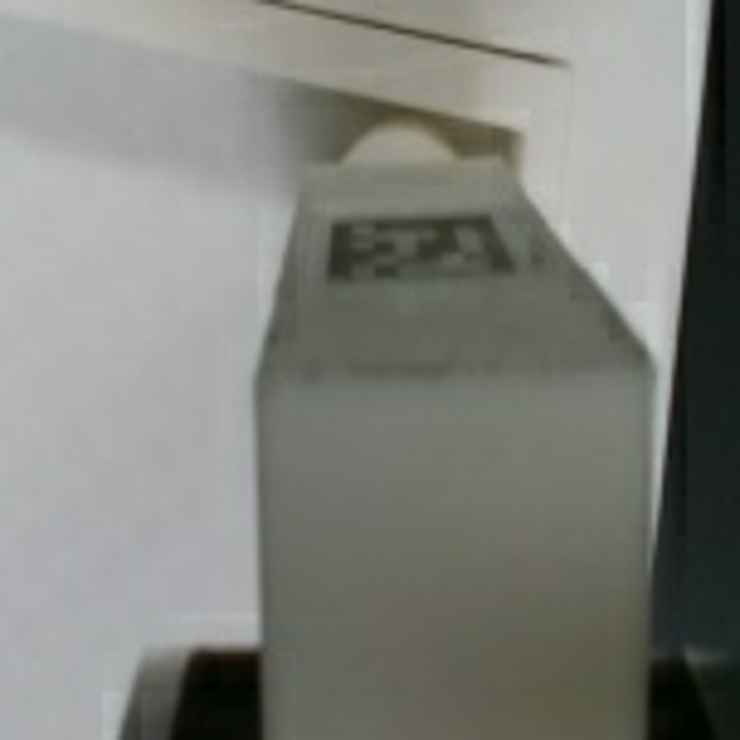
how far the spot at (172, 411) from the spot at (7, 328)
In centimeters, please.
3.6
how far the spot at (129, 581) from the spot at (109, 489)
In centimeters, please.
1.2
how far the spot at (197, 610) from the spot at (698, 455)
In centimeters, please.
10.5
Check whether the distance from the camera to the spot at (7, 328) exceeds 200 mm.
No
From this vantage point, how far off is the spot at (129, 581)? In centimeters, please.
16.6
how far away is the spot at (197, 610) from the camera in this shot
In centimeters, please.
16.6
